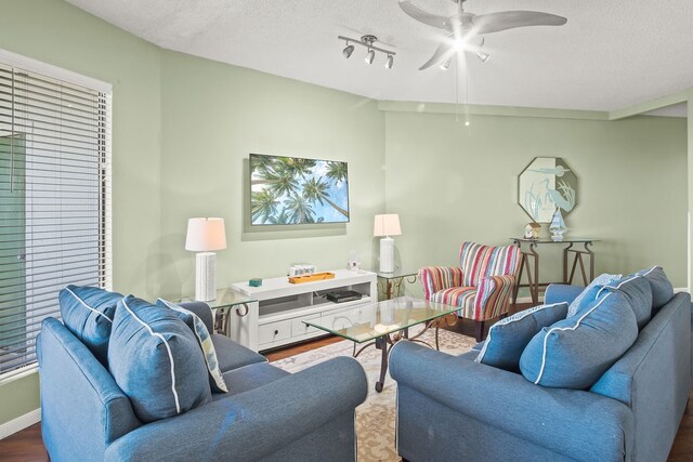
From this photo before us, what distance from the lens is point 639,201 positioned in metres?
5.82

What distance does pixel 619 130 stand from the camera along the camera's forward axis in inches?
227

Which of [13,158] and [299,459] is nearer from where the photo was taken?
[299,459]

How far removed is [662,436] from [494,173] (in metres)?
4.16

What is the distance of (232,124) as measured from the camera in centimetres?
383

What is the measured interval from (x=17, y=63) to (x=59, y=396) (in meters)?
1.95

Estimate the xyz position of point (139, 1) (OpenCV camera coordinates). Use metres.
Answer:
(-1.34, -1.48, 2.65)

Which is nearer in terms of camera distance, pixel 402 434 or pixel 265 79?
pixel 402 434

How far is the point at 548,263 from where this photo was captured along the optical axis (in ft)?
18.6

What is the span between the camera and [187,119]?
3.56 meters

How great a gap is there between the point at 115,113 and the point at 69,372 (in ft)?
7.15

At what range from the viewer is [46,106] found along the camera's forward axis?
2.59 metres

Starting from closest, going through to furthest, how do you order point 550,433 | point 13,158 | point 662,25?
point 550,433 < point 13,158 < point 662,25

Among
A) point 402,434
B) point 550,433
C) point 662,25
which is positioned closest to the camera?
point 550,433

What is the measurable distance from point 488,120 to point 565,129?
1.15m

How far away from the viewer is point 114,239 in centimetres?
302

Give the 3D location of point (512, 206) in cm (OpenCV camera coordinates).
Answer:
(226, -34, 561)

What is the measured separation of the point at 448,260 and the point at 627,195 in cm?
279

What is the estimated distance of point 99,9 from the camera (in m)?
2.76

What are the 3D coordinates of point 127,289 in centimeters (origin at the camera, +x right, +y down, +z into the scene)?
(-168, 45, 315)

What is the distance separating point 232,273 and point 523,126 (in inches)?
168

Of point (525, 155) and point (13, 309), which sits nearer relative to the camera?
point (13, 309)

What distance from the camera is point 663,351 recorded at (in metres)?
1.79
